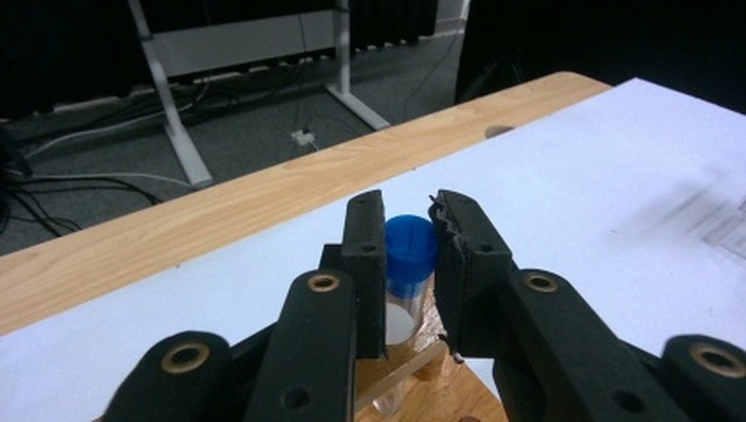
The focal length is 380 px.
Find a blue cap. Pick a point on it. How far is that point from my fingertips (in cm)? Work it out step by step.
Where the fingertips would meet: at (408, 233), depth ≈ 11.2 cm
Blue cap: at (410, 231), depth ≈ 8.8 cm
Forward = object depth - fingertip depth = 8.8 - 11.2 = -2.4 cm
Right of the fingertips ≈ -0.2 cm
Down from the fingertips ≈ -0.2 cm
Distance = √(forward² + right² + down²) = √((-2.4)² + (-0.2)² + (-0.2)²) = 2.4 cm
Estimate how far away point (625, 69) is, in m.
1.011
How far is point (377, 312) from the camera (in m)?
0.076
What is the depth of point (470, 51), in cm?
138.8
